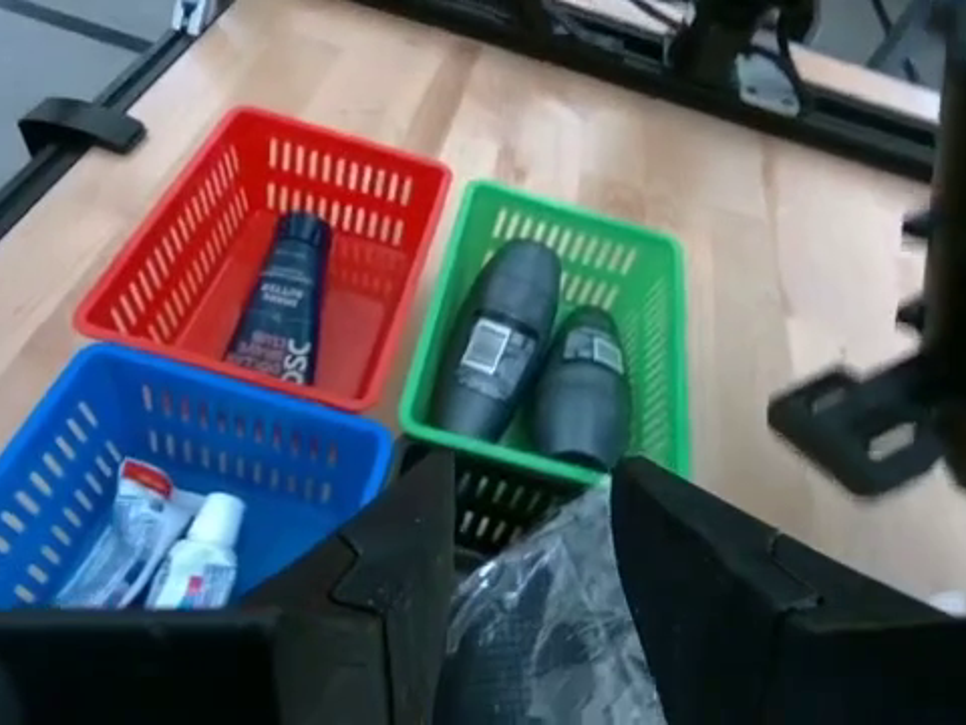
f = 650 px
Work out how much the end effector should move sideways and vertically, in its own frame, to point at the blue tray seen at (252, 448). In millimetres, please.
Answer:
93 millimetres to the left and 62 millimetres down
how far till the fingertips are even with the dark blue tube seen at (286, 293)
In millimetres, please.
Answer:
195 millimetres
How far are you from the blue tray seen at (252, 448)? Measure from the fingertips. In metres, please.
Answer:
0.169 metres
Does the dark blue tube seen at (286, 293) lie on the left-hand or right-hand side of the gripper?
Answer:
Left
